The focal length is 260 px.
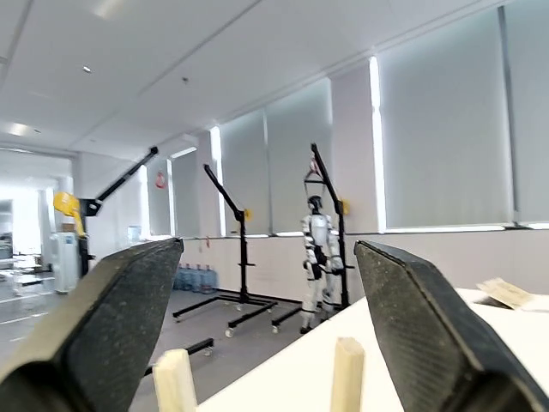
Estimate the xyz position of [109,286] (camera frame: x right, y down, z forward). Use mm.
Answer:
(-37, 14, 59)

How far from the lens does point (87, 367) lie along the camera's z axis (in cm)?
5.2

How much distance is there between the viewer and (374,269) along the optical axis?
0.272 feet

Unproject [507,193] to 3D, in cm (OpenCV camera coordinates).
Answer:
(163.7, -22.3, 182.7)

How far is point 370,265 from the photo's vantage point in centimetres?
8.7

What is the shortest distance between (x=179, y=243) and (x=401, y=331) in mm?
77

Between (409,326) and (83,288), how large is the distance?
0.252ft

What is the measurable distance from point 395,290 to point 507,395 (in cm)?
3.0

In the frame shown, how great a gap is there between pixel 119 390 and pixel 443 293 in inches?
3.08

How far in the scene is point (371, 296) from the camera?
8.4cm

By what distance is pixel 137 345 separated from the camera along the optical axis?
0.225 ft

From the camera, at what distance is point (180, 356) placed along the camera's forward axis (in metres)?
0.156

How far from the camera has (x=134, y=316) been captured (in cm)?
6.8

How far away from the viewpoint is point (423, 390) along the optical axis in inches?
2.30

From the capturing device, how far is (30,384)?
0.045 metres

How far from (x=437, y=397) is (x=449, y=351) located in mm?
12

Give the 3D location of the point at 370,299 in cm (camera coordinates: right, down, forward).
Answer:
(3.2, 2.5, 8.6)
